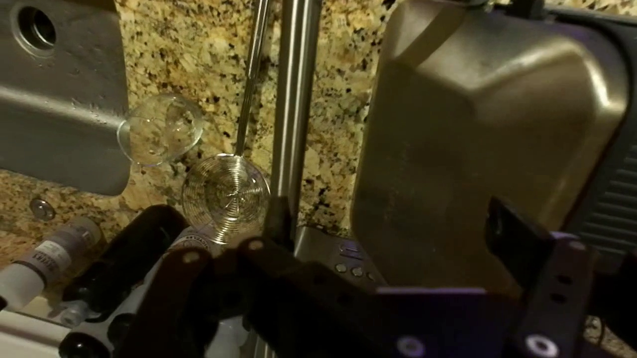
How far is the surface at (430, 211) to the surface at (350, 151)? Answer: 26.1 cm
So how far away from us is the surface at (382, 129) in this picture? Answer: 32.4 cm
Depth comparison between the surface at (350, 151) and the surface at (532, 90): which is farther? Answer: the surface at (350, 151)
Determine the distance from the surface at (532, 90) to the surface at (555, 107). Answer: 1.5 cm
